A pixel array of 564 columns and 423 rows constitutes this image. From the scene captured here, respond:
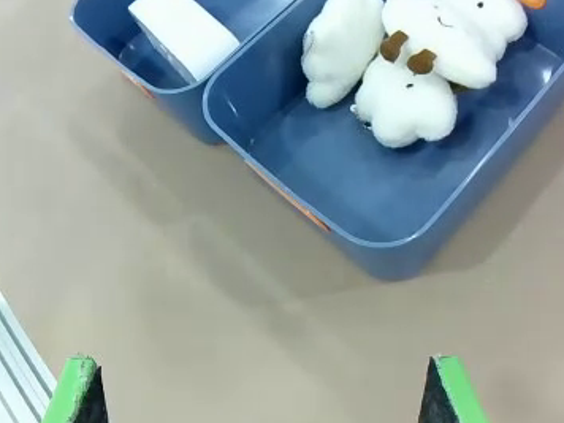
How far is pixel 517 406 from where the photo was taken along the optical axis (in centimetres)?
36.4

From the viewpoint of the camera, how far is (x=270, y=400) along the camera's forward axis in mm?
407

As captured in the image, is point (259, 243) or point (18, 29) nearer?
point (259, 243)

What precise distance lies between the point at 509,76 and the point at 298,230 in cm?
22.7

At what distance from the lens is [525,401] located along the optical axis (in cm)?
36.4

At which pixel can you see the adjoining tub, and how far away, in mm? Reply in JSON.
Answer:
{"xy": [528, 110], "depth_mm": 348}

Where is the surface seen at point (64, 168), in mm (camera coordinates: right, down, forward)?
(-218, -44, 546)

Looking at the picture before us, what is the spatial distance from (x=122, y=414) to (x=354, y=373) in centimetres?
18.6

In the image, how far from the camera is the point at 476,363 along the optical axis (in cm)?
38.5

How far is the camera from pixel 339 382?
0.402 meters

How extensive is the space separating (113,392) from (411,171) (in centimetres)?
29.7

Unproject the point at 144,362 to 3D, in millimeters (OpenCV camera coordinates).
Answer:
(-109, 121, 441)

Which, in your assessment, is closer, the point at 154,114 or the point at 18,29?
the point at 154,114

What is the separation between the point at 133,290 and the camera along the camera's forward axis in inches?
18.53

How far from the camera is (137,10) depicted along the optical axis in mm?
496

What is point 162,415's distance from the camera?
41.9cm

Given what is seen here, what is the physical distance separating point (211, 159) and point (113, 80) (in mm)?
166

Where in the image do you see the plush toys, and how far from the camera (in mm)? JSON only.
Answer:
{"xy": [409, 46], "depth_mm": 415}

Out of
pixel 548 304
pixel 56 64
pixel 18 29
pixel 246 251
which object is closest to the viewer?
pixel 548 304
